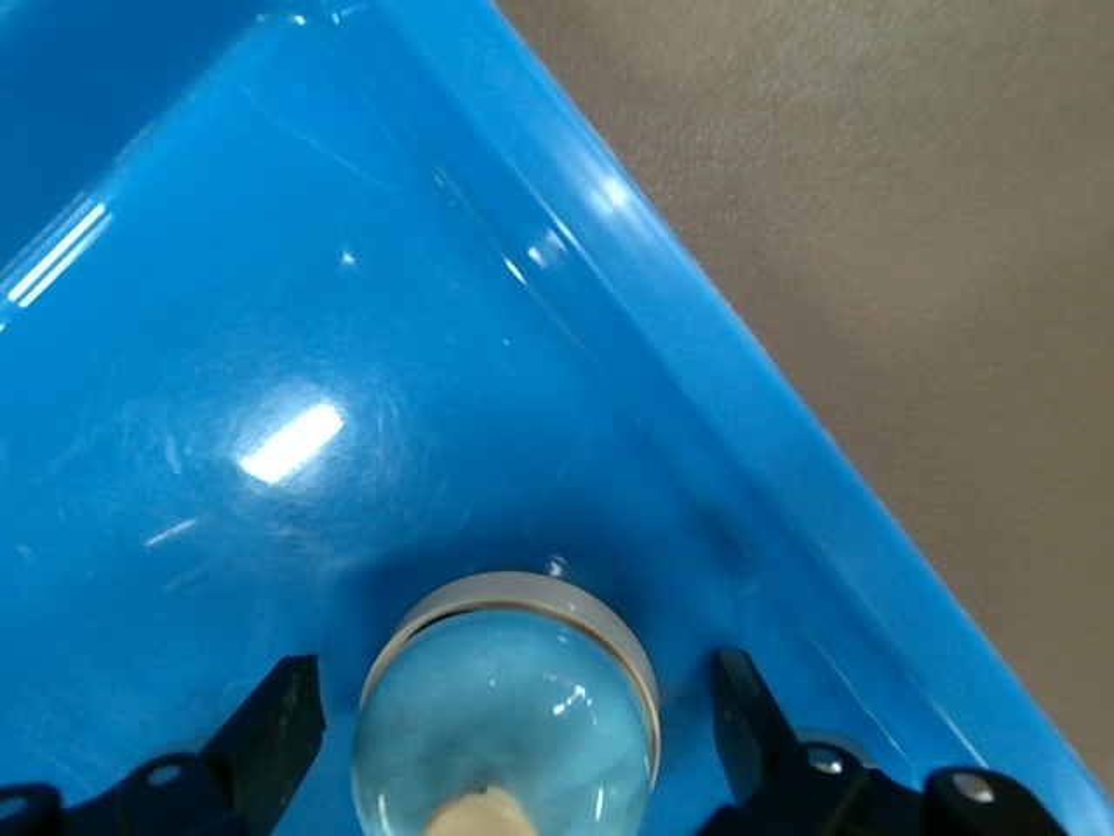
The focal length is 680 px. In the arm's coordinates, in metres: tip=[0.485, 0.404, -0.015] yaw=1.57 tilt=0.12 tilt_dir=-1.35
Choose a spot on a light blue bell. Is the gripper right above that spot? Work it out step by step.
Light blue bell: at (505, 697)
Where the gripper would land: (516, 666)
Error right in the picture ≈ 0.006 m
Error up in the picture ≈ 0.017 m (as if seen from straight overhead; perspective puts the point's pixel below the landing spot)
Picture right, in the arm's axes = (cos(yaw), sin(yaw)) = (cos(1.57), sin(1.57)) = (0.001, 1.000)
Picture up, in the arm's axes = (-sin(yaw), cos(yaw)) = (-1.000, 0.001)
Move = error right * picture right + error up * picture up = 0.006 * (0.001, 1.000) + 0.017 * (-1.000, 0.001) = (-0.017, 0.006) m
Target = tip + move = (0.485, 0.404) + (-0.017, 0.006) = (0.468, 0.410) m
Length of the move = sqrt((-0.017)^2 + 0.006^2) = 0.018 m
Lined up (within 0.02 m)? 0.018 < 0.02, so yes
